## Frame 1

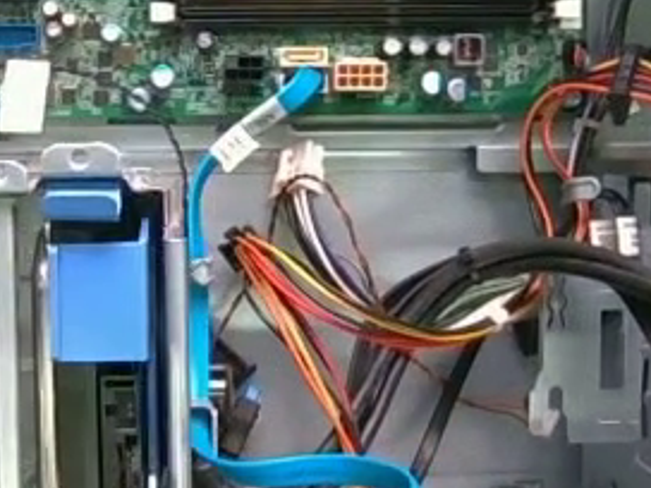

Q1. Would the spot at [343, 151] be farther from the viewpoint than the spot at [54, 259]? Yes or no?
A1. Yes

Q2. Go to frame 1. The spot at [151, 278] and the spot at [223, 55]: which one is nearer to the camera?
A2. The spot at [151, 278]

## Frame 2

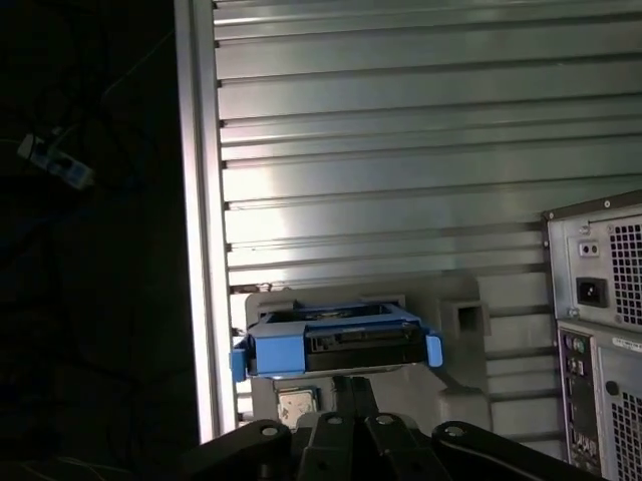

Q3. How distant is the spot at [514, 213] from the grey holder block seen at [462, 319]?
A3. 115 mm

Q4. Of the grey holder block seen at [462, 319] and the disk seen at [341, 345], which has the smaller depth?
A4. The disk

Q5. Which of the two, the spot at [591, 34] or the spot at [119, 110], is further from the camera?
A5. The spot at [119, 110]

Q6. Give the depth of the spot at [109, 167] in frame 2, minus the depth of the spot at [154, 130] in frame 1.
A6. 872 mm

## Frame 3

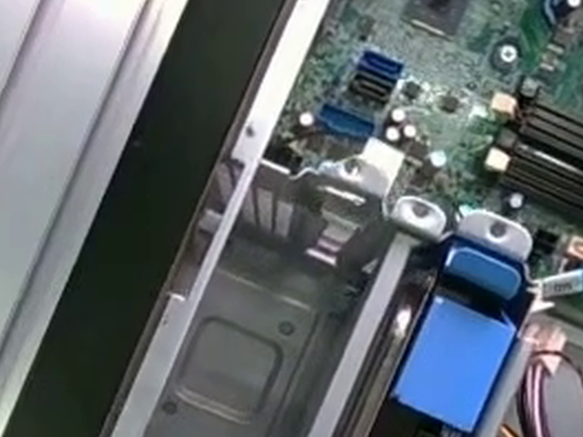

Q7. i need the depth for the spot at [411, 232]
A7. 204 mm

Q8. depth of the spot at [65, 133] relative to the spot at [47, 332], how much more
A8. 184 mm

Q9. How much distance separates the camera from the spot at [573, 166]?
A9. 345 mm

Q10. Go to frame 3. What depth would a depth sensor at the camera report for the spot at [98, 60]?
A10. 370 mm

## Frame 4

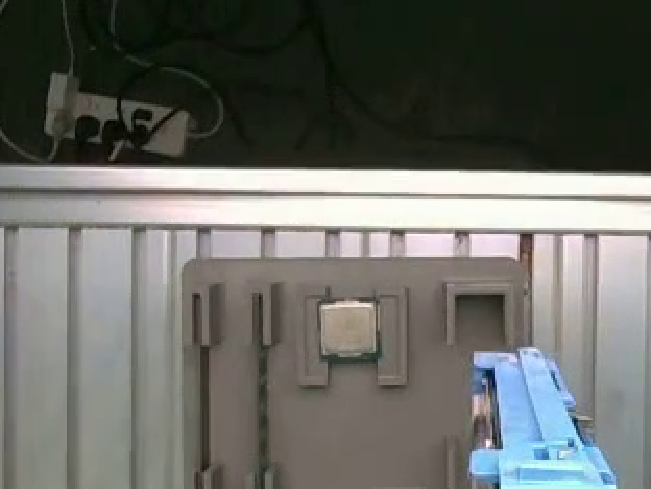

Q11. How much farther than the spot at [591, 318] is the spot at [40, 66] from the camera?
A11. 921 mm

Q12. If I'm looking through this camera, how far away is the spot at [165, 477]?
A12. 537 mm

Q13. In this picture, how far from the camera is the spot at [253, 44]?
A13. 1364 mm

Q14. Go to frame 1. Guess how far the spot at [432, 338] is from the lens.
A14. 301 mm

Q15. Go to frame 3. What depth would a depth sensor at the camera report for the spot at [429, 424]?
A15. 201 mm

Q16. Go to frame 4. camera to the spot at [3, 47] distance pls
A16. 1429 mm

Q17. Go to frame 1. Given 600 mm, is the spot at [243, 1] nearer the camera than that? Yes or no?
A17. Yes

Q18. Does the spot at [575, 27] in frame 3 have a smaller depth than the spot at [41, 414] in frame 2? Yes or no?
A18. Yes

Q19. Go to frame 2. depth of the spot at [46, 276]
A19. 1188 mm

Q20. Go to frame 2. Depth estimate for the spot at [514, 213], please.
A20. 378 mm

